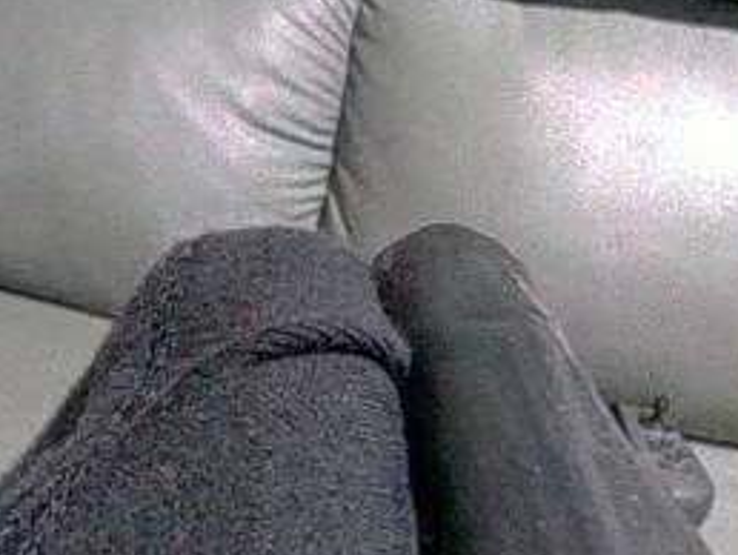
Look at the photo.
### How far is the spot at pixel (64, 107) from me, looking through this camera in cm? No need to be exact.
Depth: 71 centimeters.

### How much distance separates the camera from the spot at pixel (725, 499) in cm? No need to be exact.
The depth is 68 centimeters.

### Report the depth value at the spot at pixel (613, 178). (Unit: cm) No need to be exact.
The depth is 70 centimeters.

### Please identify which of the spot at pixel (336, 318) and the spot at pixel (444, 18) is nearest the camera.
The spot at pixel (336, 318), it seems.

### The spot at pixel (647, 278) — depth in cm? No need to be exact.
70 centimeters, roughly.

